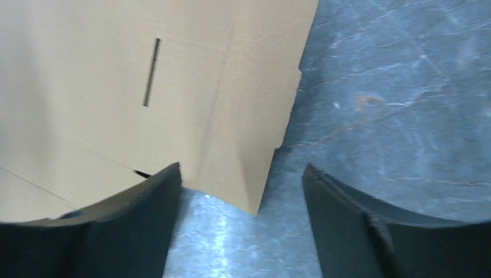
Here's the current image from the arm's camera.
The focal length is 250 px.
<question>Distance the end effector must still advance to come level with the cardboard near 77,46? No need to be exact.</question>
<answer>6 in</answer>
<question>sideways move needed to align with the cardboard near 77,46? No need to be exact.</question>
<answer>6 in left</answer>
